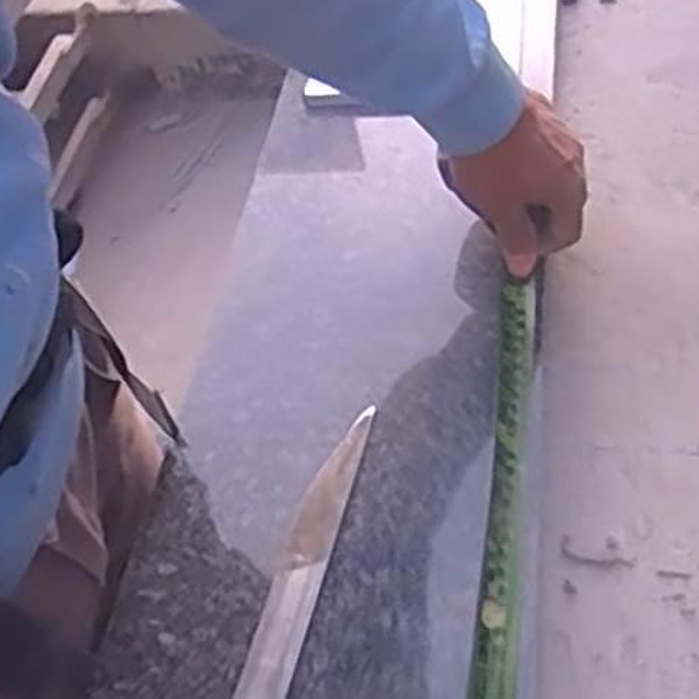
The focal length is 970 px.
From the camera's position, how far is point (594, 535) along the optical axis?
0.523 meters

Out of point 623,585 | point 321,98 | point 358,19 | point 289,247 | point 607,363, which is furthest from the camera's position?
point 321,98

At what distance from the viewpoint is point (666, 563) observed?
509mm

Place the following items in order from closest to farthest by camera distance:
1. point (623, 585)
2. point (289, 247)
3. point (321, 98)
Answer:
point (623, 585), point (289, 247), point (321, 98)

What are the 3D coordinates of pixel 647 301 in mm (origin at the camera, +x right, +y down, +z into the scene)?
(196, -32, 619)

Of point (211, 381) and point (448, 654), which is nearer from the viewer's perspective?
point (448, 654)

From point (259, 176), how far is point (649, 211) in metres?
0.287

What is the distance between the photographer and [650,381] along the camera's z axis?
58.0 cm

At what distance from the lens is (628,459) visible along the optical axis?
0.550 meters

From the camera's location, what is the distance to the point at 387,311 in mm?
627

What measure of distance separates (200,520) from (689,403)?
292 millimetres

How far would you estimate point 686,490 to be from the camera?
535 mm

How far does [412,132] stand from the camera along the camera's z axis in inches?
27.76

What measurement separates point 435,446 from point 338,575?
0.091 metres

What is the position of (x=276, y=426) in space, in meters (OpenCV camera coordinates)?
(-0.041, 0.044, 0.579)

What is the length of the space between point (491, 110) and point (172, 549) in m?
0.294

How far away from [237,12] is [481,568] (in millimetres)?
295

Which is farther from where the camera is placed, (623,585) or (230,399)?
(230,399)

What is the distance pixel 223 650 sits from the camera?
1.635ft

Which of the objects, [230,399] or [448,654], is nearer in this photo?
[448,654]

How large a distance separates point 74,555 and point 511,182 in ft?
1.056

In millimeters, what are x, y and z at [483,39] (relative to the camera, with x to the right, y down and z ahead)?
(71, -164, 500)

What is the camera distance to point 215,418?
0.590 meters
